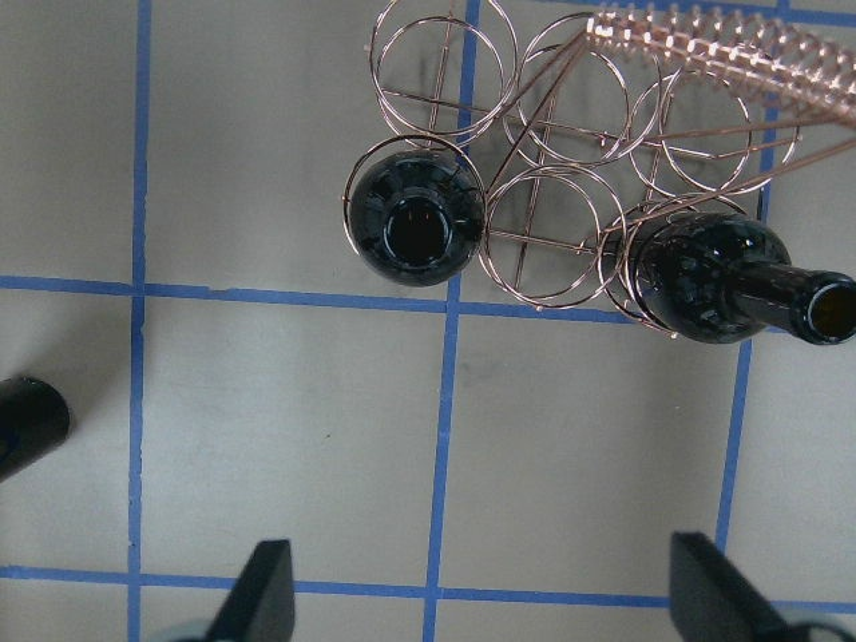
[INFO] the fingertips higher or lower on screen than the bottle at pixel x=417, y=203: lower
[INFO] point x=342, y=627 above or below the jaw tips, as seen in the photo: below
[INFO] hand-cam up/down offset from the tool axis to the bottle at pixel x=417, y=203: up 94 mm
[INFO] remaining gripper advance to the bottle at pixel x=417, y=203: 68 mm
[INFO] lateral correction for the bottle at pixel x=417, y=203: left
